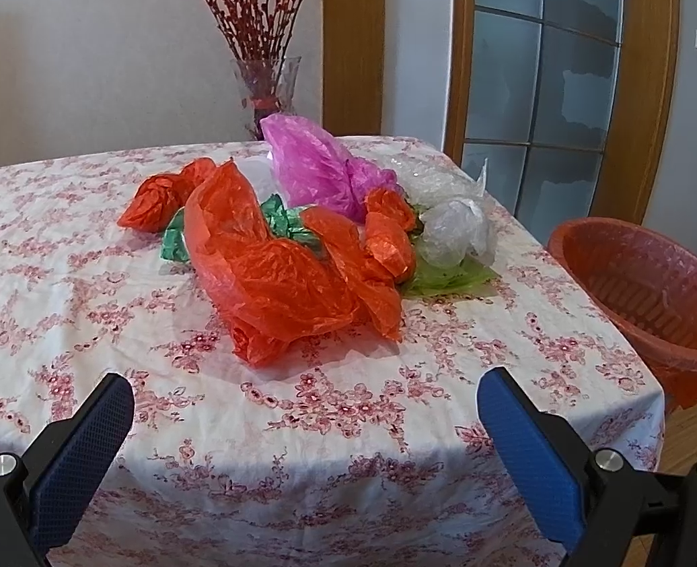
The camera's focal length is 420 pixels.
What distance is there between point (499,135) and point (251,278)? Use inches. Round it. approx. 61 in
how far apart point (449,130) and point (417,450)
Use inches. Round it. approx. 43 in
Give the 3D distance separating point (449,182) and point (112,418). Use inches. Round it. approx. 16 in
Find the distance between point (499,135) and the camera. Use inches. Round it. approx. 59 in
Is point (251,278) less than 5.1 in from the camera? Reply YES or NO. NO
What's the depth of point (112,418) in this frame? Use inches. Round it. approx. 4 in
